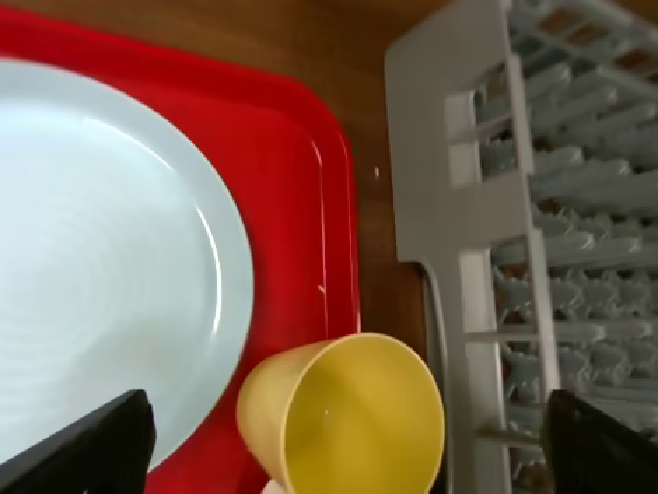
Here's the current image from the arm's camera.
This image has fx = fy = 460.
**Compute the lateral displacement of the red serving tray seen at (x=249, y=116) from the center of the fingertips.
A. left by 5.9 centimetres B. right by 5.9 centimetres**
A

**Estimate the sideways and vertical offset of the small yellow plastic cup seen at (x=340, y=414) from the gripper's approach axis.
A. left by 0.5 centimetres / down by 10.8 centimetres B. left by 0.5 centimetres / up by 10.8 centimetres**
A

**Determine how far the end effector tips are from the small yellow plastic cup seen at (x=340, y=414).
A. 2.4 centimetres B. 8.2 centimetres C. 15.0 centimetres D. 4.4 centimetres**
C

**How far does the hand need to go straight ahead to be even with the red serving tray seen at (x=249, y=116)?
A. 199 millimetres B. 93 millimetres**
A

